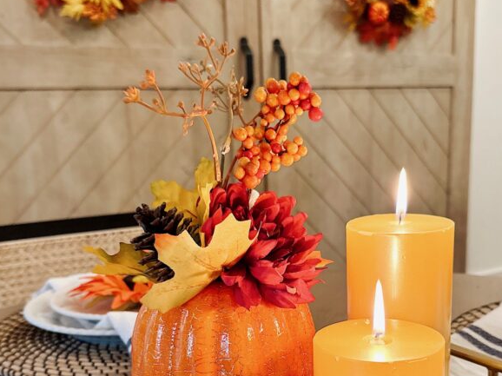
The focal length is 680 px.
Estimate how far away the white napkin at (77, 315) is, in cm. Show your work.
Edges: (43, 287), (135, 322)
True span ≈ 12.1 cm
Span in the image = √((135 − 43)² + (322 − 287)²) = 98 px
Depth = focal length × true span ÷ span in the image = 680 × 12.1 ÷ 98 = 84.0 cm
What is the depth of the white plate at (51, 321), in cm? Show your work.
Edges: (34, 294), (120, 345)
True span ≈ 13.7 cm
Span in the image = √((120 − 34)² + (345 − 294)²) = 100 px
Depth = focal length × true span ÷ span in the image = 680 × 13.7 ÷ 100 = 93.2 cm
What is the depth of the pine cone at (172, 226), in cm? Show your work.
Edges: (164, 202), (164, 281)
True span ≈ 6.1 cm
Span in the image = 281 − 202 = 79 px
Depth = focal length × true span ÷ span in the image = 680 × 6.1 ÷ 79 = 52.5 cm
